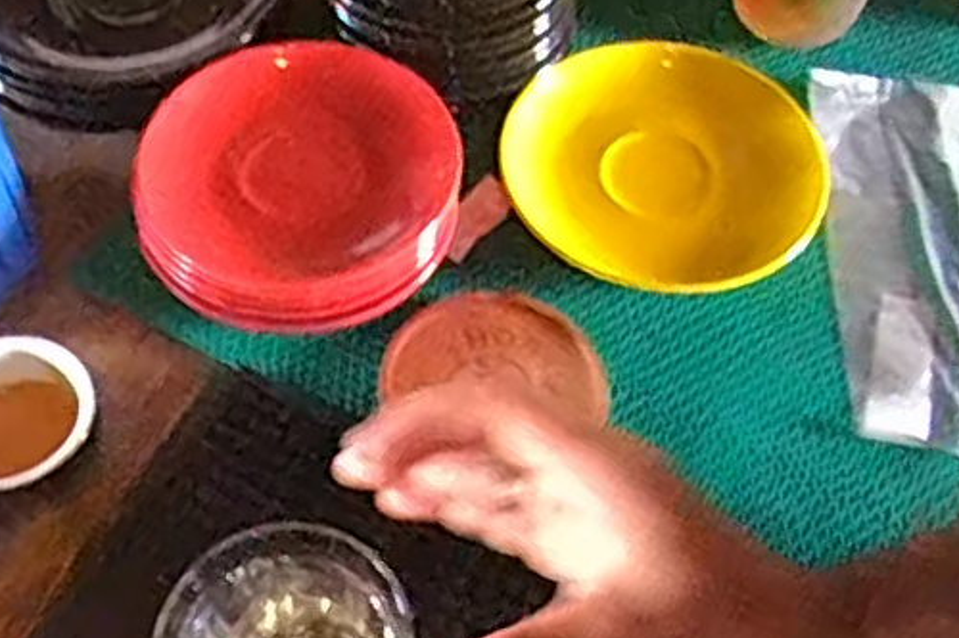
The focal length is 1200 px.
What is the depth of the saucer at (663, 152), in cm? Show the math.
Endpoints: (497, 166), (828, 166)
Physical span ~ 15.5 cm
Apparent span = 828 - 497 = 331 px
Depth = focal length * physical span / apparent span = 1200 * 15.5 / 331 = 56.2 cm
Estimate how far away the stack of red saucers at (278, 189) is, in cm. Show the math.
Endpoints: (130, 189), (463, 189)
Physical span ~ 14.5 cm
Apparent span = 463 - 130 = 333 px
Depth = focal length * physical span / apparent span = 1200 * 14.5 / 333 = 52.3 cm
